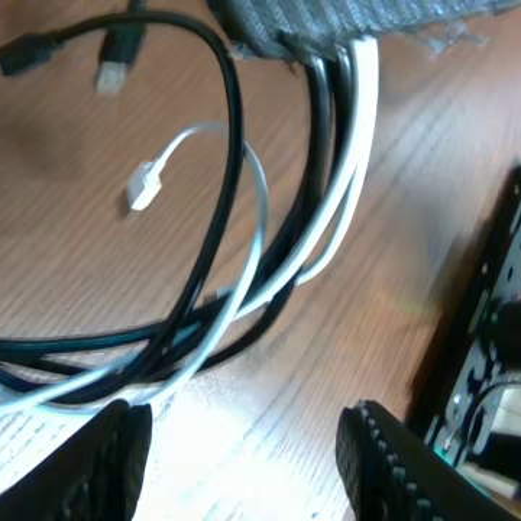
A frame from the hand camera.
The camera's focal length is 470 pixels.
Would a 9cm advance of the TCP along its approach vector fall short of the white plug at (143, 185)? yep
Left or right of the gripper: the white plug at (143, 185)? left
